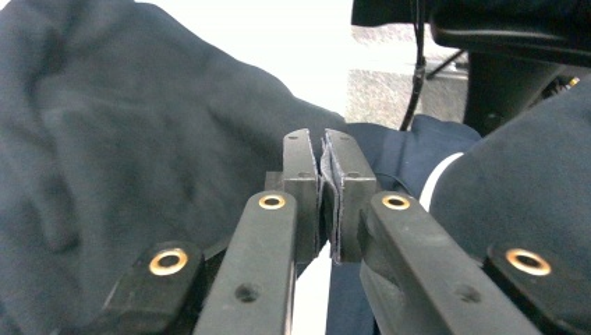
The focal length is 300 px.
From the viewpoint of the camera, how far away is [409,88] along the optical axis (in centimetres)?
117.9

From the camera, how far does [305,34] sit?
303mm

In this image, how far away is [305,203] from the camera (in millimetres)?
87

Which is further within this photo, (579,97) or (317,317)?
(579,97)

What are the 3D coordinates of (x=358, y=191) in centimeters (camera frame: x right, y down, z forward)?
(1.8, 0.7, 8.3)

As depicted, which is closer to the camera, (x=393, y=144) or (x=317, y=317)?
(x=317, y=317)

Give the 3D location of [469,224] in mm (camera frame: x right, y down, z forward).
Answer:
(129, 42, 220)

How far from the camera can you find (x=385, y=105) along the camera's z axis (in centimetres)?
113.6

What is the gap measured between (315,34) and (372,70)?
39.87 inches

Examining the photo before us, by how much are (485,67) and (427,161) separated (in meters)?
0.160

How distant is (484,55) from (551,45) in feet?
0.210

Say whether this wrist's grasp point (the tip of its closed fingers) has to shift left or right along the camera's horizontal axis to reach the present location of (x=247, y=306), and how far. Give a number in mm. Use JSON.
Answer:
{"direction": "left", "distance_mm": 18}

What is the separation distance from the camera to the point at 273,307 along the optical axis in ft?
0.163

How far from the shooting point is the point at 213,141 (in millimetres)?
218

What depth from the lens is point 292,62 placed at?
280mm

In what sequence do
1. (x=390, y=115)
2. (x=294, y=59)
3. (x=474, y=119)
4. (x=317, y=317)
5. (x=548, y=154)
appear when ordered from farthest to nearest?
(x=390, y=115)
(x=474, y=119)
(x=294, y=59)
(x=548, y=154)
(x=317, y=317)

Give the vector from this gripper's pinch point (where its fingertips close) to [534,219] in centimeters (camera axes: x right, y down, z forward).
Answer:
(14.1, 2.7, 7.7)

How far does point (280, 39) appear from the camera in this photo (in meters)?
0.299

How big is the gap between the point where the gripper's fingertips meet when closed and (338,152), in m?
0.018

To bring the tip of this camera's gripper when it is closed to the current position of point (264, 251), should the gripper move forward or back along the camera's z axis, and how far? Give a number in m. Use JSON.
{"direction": "back", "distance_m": 0.051}

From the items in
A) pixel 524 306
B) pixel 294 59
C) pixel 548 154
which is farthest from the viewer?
pixel 294 59

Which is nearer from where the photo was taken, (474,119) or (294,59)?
(294,59)

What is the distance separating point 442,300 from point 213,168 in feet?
0.597

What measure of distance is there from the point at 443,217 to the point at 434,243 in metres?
0.202

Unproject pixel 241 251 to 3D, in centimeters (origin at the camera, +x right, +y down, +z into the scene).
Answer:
(-1.1, 1.7, 6.2)

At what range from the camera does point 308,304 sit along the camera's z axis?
0.163 meters

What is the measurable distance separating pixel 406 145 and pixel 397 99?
0.883 m
